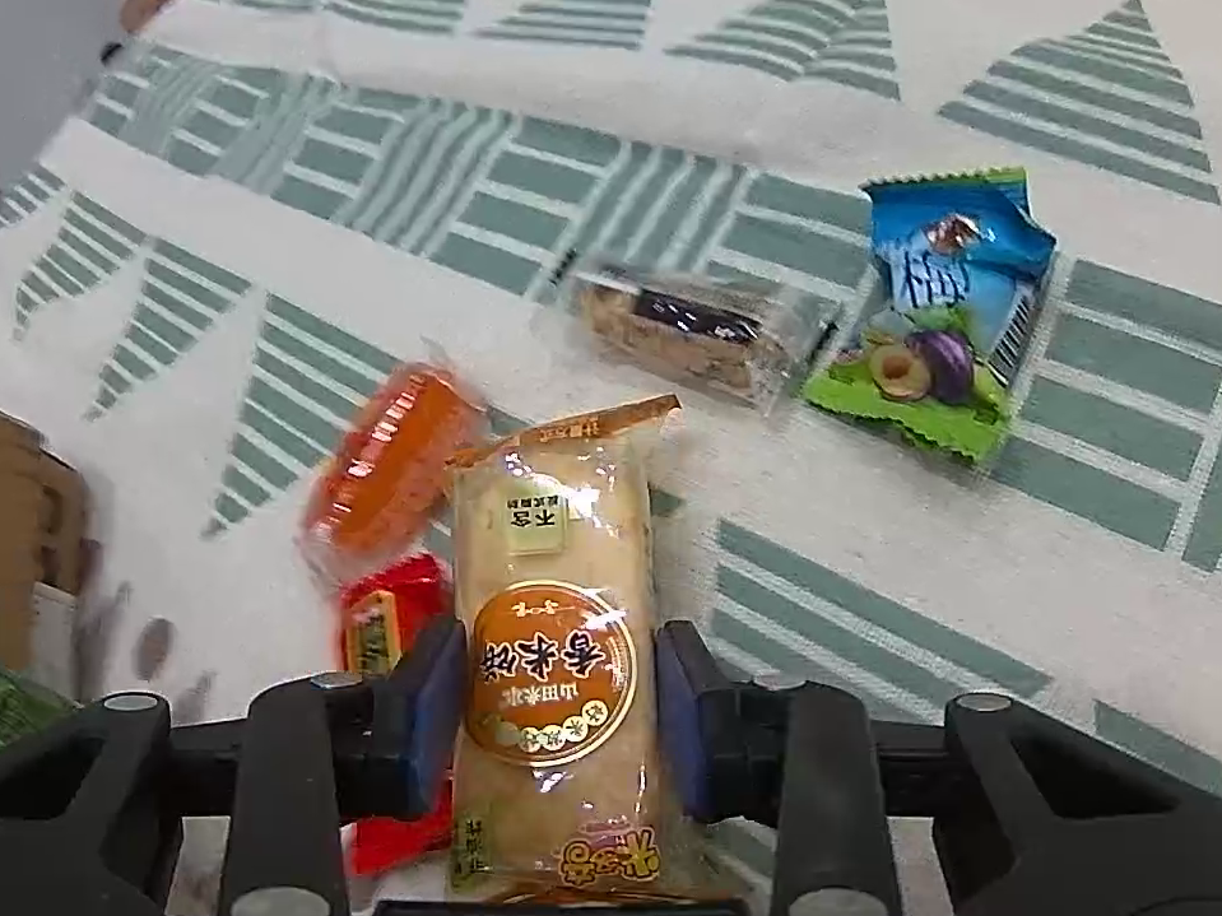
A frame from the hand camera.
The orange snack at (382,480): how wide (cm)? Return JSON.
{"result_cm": 2.5}
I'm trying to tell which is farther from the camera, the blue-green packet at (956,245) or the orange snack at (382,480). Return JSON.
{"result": "orange snack"}
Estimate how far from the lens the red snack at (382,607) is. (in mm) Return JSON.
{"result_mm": 195}
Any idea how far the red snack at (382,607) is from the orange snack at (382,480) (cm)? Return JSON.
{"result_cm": 3.0}
